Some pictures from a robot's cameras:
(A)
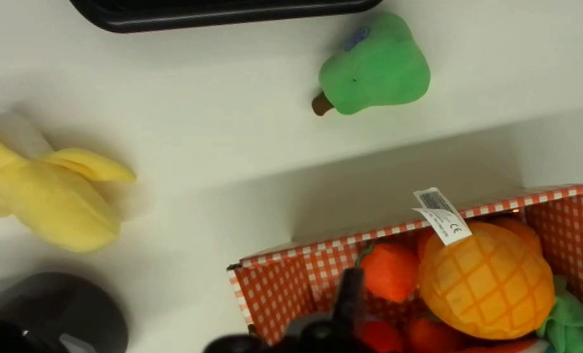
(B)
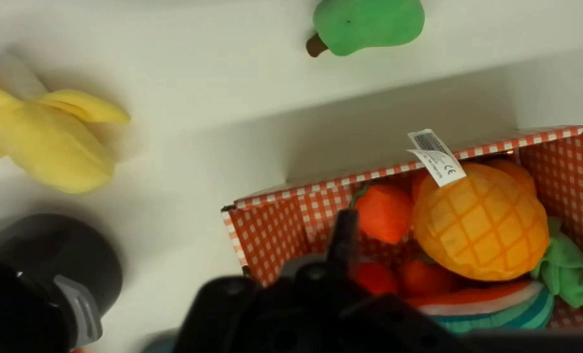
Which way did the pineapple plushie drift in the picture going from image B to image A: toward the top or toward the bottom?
Toward the bottom.
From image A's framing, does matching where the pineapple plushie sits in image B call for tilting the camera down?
Yes.
